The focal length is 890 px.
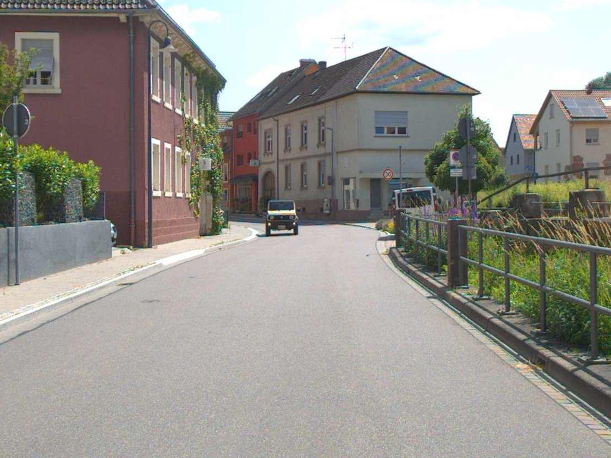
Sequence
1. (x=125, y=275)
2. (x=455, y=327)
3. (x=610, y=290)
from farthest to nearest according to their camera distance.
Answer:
(x=125, y=275) > (x=455, y=327) > (x=610, y=290)

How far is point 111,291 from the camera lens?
15.4m

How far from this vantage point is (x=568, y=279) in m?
9.44

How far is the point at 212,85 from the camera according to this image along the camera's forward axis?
4275cm

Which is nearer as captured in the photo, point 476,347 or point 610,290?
point 610,290

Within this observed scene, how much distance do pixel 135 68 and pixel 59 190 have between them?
1080cm

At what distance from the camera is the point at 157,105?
30.7 meters

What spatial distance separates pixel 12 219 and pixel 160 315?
5962 mm

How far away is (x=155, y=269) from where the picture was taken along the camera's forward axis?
2075 centimetres

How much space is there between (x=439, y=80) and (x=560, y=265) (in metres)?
55.5

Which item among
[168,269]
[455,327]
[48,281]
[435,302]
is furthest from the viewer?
[168,269]

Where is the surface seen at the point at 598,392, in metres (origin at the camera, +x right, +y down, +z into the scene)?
(2.35, 1.25, 7.14)

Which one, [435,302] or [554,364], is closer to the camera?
[554,364]

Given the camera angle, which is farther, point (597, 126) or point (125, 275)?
point (597, 126)

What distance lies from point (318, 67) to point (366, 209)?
2022cm

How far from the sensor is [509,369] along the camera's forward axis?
27.1 feet

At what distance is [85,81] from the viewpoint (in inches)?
1126

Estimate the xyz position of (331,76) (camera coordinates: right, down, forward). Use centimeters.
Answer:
(213, -1211, 7344)

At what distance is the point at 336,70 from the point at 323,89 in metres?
4.13

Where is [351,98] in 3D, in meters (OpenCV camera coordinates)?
(3.25, -8.94, 63.35)

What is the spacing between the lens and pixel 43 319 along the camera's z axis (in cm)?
1167

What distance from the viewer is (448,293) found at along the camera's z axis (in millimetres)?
14410

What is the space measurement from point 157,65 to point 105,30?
2.74 m
